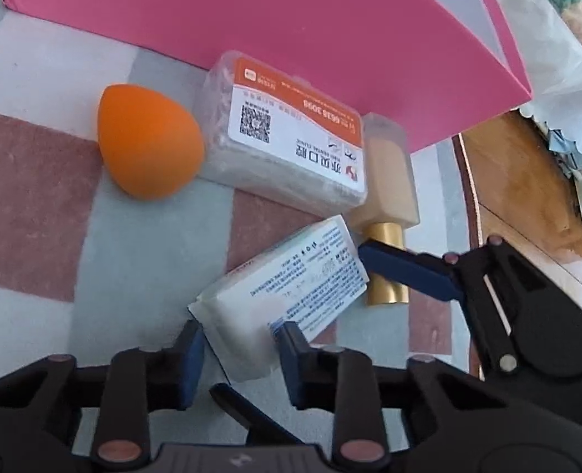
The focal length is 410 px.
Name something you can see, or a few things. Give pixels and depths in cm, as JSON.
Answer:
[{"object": "orange egg-shaped sponge", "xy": [148, 148], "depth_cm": 14.1}, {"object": "white printed packet", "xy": [290, 292], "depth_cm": 17.1}, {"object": "orange label", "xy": [284, 142], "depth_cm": 18.0}, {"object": "gold cap", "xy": [386, 236], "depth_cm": 22.2}]

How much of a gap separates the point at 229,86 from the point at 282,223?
7.3 cm

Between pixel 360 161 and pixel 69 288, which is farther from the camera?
pixel 360 161

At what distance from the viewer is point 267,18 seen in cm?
16.7

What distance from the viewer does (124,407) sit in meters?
0.071

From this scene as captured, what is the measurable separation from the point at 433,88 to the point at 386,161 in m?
0.050

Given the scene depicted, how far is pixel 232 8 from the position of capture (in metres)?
0.160

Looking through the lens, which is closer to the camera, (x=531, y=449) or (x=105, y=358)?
(x=531, y=449)

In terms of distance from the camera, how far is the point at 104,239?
0.151 m

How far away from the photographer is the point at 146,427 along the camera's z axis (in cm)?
6.6

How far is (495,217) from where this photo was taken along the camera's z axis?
398mm

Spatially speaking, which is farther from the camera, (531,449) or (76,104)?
(76,104)

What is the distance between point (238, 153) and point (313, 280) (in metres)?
0.064

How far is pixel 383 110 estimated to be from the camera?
236mm

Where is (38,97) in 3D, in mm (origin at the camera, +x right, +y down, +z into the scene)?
(-105, -60, 145)

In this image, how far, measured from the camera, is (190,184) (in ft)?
0.597

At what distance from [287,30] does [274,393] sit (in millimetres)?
167

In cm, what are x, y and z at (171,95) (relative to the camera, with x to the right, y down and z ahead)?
(-5.7, -6.9, 18.7)
